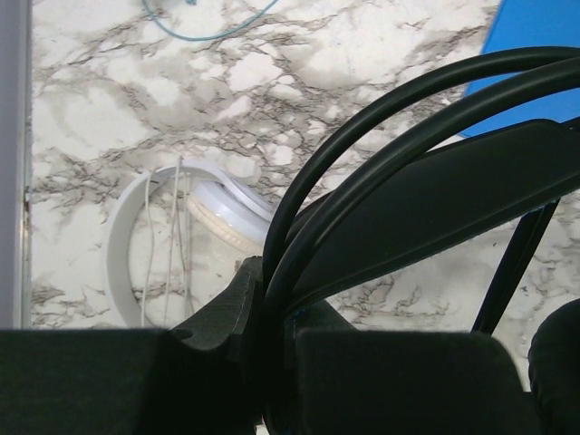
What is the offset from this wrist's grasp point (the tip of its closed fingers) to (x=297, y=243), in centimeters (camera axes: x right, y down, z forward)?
(0.8, -1.4, -6.2)

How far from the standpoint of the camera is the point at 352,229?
0.093m

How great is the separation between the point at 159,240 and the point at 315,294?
328 mm

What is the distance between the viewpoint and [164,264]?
14.83 inches

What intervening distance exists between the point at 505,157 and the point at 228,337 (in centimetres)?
8.2

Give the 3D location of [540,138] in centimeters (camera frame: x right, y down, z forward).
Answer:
(6.4, -2.2, 9.1)

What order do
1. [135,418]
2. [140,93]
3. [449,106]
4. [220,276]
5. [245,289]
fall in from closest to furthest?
[135,418], [449,106], [245,289], [220,276], [140,93]

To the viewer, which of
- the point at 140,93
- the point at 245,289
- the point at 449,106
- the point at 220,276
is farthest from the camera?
the point at 140,93

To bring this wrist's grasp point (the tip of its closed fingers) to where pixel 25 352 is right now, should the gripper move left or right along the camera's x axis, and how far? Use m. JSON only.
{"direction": "left", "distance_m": 0.018}

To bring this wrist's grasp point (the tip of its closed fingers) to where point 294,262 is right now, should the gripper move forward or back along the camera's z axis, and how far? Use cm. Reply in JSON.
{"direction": "back", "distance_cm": 6.2}

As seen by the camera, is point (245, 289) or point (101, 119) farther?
point (101, 119)

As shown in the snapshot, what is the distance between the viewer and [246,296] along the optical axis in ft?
0.325

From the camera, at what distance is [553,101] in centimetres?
33.3

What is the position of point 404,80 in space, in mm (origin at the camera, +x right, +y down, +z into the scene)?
(114, -144, 360)

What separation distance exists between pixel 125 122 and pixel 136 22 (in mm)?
119

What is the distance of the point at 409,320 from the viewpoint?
34.2 cm

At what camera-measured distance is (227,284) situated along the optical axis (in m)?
0.367

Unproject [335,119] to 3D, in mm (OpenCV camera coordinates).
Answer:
(44, -106, 366)

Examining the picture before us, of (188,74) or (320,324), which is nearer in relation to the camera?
(320,324)

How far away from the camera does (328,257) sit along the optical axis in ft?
0.298

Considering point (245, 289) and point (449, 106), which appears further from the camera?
point (245, 289)

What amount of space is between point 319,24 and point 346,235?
14.00 inches

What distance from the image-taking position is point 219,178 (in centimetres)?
31.0

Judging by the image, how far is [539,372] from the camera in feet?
0.526

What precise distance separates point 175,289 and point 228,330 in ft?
1.052

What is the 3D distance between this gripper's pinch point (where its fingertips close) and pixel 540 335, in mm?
137

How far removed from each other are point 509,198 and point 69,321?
439 mm
